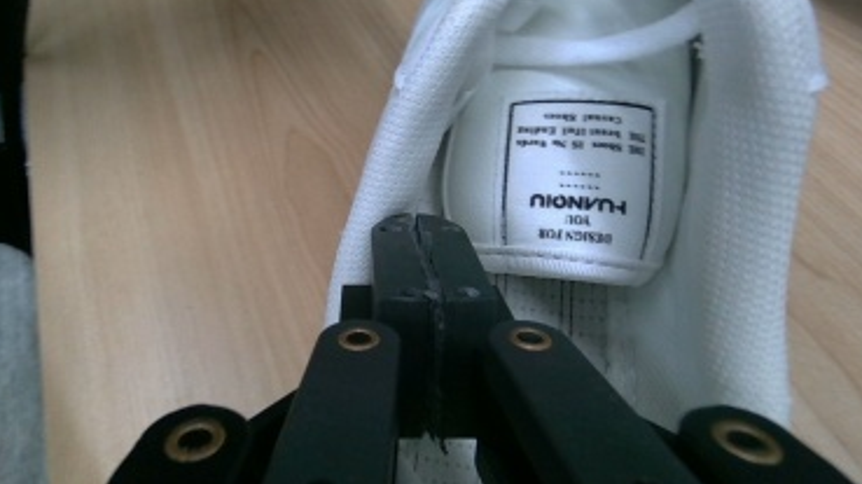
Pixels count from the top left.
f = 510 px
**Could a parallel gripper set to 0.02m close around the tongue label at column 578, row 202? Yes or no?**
no

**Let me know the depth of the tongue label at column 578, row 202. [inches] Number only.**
4.3

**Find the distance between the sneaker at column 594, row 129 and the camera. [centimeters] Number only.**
10.7

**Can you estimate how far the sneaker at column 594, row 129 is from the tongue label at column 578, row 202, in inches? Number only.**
0.6

